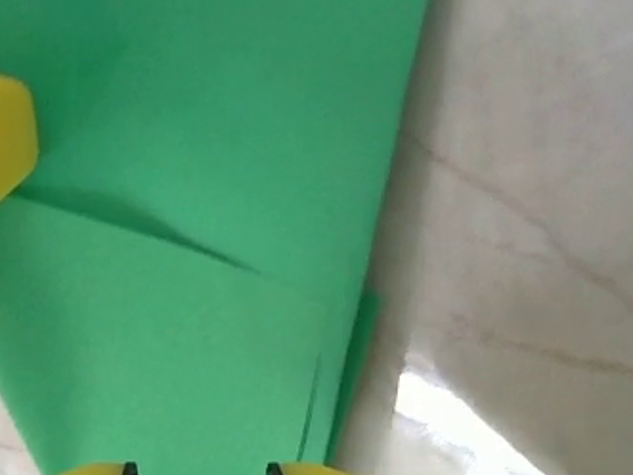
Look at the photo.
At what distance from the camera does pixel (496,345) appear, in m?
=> roughly 0.108 m
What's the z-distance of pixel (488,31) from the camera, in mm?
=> roughly 103 mm
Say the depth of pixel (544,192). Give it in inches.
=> roughly 4.0 in
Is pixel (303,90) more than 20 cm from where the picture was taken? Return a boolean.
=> false
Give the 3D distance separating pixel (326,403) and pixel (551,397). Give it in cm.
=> roughly 3.5 cm
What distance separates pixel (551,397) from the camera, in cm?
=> roughly 10.5 cm
